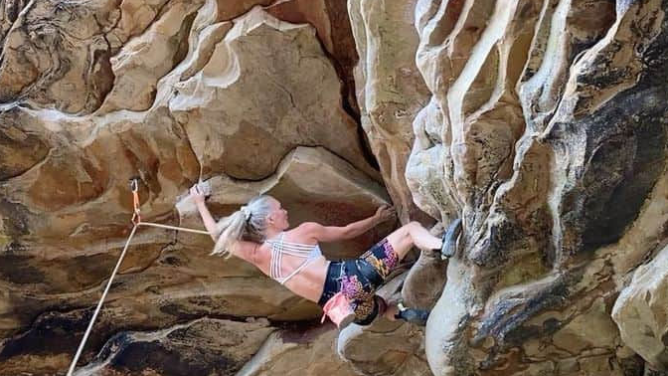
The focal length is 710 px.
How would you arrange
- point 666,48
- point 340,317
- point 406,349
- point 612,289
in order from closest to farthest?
point 666,48
point 612,289
point 340,317
point 406,349

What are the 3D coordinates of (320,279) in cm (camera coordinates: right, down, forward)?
(-9, 64, 501)

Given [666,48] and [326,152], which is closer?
[666,48]

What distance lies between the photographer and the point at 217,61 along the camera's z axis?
18.4 ft

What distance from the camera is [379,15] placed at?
4540 millimetres

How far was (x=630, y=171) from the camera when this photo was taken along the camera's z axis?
12.0 feet

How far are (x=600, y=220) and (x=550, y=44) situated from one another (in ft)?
3.27

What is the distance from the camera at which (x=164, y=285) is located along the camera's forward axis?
21.9 ft

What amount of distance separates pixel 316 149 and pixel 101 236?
2.12 m

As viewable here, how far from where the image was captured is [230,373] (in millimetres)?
6835

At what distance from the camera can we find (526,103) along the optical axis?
3.75m

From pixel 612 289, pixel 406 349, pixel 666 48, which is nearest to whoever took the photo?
pixel 666 48

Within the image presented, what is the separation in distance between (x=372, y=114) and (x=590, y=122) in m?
1.81

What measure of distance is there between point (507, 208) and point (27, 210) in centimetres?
419

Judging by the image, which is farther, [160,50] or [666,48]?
[160,50]

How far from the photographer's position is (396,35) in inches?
182

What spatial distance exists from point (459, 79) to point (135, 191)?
2.97 metres

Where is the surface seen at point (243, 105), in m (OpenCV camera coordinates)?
(-0.72, -0.65, 5.66)

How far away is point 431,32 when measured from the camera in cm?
418

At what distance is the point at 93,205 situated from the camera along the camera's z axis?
6172 mm

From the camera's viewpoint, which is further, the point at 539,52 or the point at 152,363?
the point at 152,363

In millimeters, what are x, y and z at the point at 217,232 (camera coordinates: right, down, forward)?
(-861, 328, 5266)

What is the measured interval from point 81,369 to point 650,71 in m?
5.69
